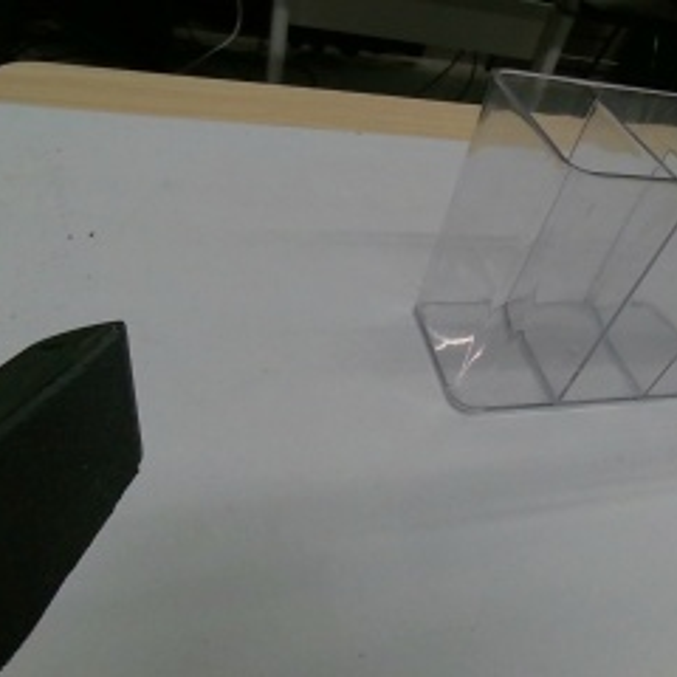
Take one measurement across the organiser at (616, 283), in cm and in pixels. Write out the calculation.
Physical size ≈ 11.9 cm
Edges: (622, 398), (665, 94)
Apparent size = √((665 - 622)² + (398 - 94)²) = 307 px
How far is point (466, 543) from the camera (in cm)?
19.1
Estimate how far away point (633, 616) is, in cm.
18.6
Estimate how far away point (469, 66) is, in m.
2.158
